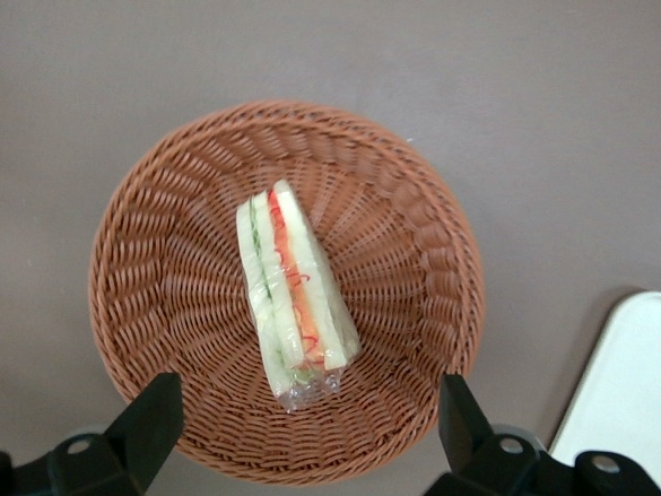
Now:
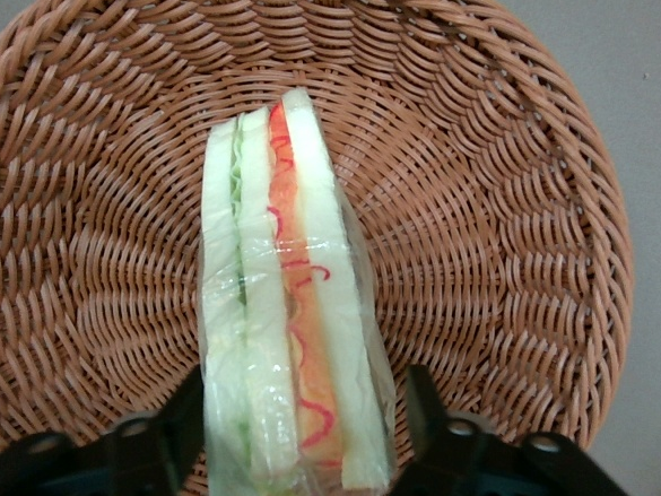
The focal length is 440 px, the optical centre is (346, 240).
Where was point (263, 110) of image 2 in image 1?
[264, 193]
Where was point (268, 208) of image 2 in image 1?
[275, 249]
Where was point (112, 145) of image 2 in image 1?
[178, 223]
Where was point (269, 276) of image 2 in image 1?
[280, 283]
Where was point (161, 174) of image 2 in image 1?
[209, 235]
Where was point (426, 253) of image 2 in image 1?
[371, 258]
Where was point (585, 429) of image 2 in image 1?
[470, 344]
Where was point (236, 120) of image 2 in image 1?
[250, 201]
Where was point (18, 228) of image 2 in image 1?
[135, 280]
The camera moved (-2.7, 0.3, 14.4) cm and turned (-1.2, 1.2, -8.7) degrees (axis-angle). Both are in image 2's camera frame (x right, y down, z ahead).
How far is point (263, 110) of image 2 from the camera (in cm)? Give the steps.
Same point in image 1: (264, 193)
Lens distortion: small
Corrected for the turn = (264, 193) rotated by (1.2, -1.2, 8.7) degrees = (263, 171)
Disparity in y = 171 - 110 = 61 px
Pixels from centre = 171 - 240 = -69 px
Depth = (focal length * move down - pixels from centre * move ahead) / disparity = (440 * 0.3 - (-69) * 14.4) / 61 = (132 - (-993.6)) / 61 = 1125.6 / 61 = 18.5 cm
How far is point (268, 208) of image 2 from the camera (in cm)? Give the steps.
Same point in image 1: (275, 249)
Lens distortion: small
Corrected for the turn = (275, 249) rotated by (1.2, -1.2, 8.7) degrees = (266, 228)
Disparity in y = 228 - 208 = 20 px
Pixels from centre = 228 - 240 = -12 px
Depth = (focal length * move down - pixels from centre * move ahead) / disparity = (440 * 0.3 - (-12) * 14.4) / 20 = (132 - (-172.8)) / 20 = 304.8 / 20 = 15.2 cm
